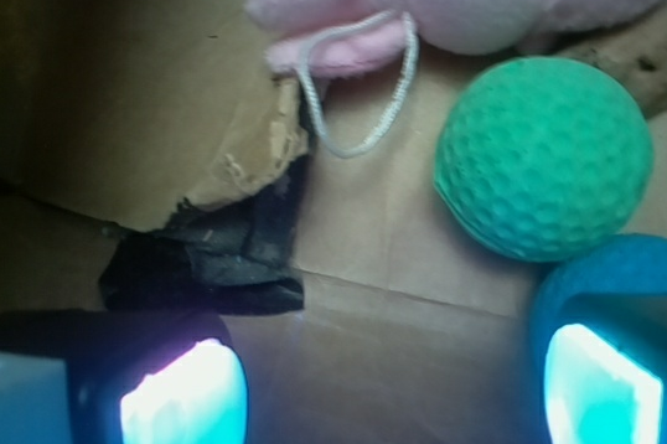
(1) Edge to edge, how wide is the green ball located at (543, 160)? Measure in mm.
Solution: Something like 37 mm.
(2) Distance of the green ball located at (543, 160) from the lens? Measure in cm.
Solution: Its depth is about 6.8 cm.
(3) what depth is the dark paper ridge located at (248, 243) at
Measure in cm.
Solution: Roughly 9.4 cm.
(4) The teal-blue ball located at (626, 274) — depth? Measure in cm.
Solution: Somewhere near 7.5 cm.
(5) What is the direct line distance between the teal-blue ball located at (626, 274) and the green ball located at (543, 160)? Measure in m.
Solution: 0.029 m
